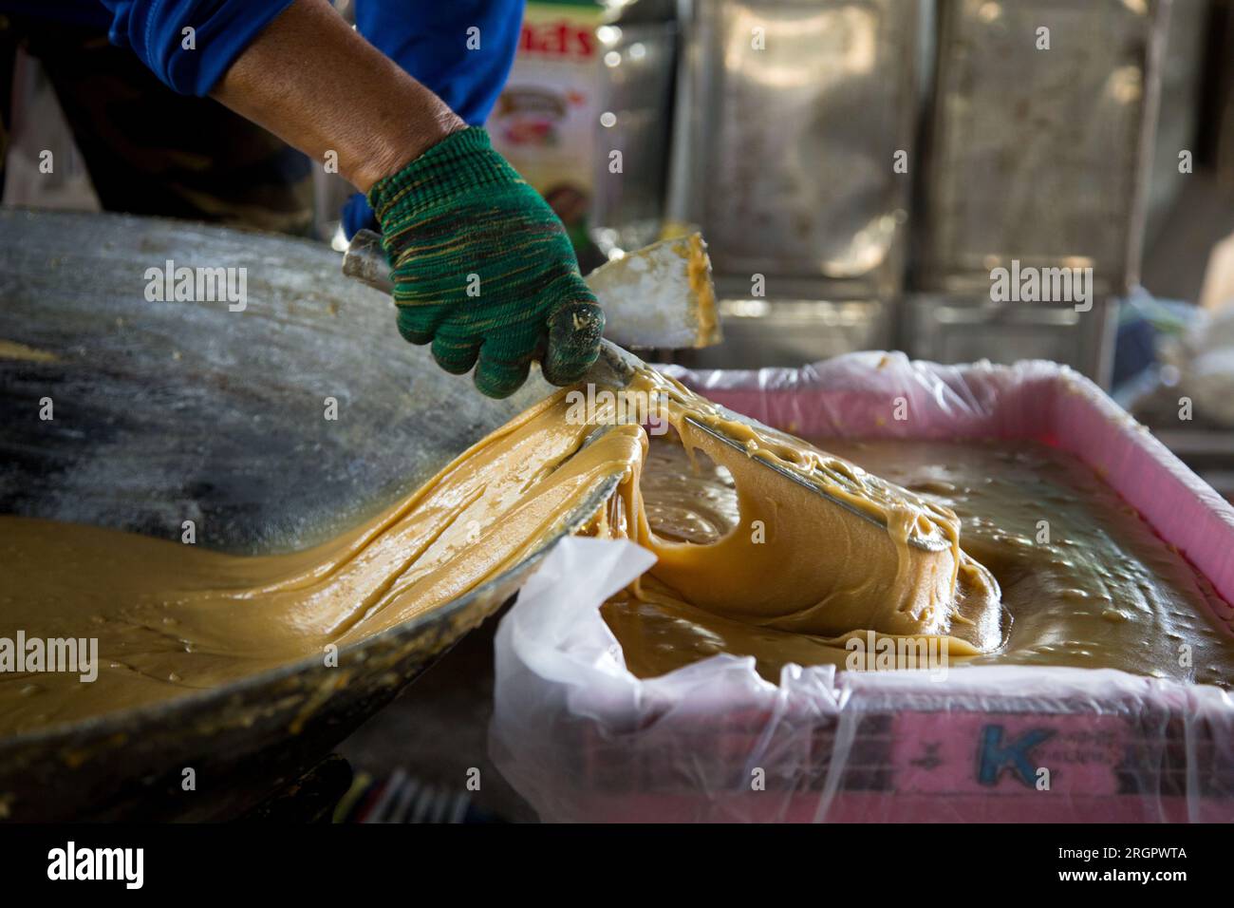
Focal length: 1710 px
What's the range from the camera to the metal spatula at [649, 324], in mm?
Estimated at 1073 mm.
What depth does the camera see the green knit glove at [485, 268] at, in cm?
It's 100.1 cm away.
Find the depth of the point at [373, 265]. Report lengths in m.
About 1.022 m from the camera.
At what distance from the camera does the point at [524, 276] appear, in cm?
That's 100.4 cm.
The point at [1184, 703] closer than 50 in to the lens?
Yes
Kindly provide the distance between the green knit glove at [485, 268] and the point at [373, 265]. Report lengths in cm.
Roughly 7.2 cm in a straight line.
